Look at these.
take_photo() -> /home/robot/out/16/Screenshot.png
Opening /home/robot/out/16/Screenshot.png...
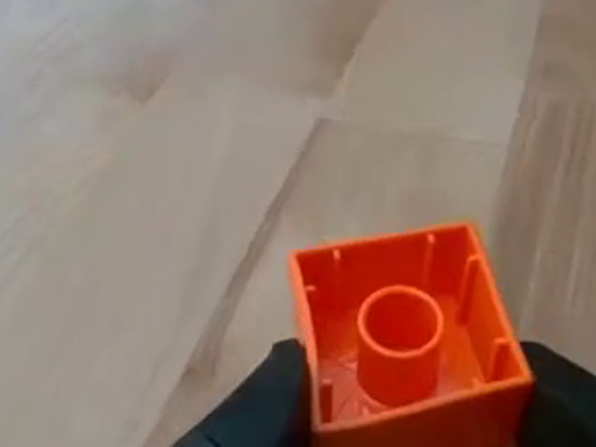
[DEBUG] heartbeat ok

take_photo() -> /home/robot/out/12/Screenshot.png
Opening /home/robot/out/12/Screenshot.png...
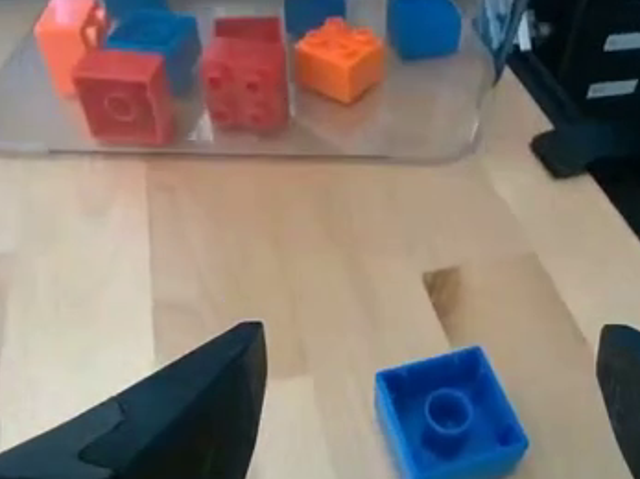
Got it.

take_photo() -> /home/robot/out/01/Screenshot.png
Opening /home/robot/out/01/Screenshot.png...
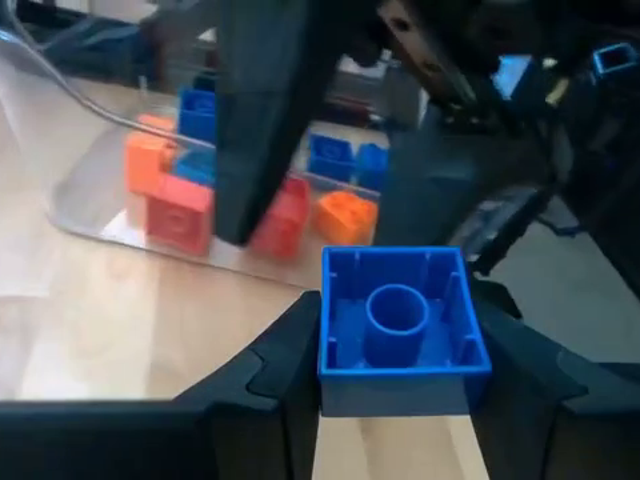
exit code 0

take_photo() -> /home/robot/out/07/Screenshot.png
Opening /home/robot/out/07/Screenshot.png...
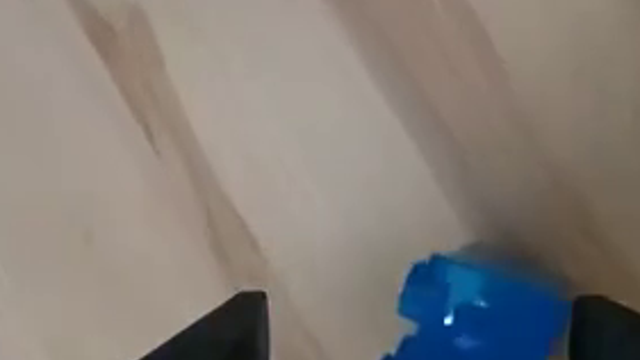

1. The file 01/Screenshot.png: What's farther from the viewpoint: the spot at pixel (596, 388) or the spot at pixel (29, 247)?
the spot at pixel (29, 247)
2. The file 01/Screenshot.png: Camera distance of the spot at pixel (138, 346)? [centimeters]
~20.1 cm
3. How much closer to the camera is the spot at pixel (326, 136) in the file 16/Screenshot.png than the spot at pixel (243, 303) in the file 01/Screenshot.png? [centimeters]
6.7 cm
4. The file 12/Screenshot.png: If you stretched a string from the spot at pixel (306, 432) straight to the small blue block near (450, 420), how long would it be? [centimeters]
~4.4 cm
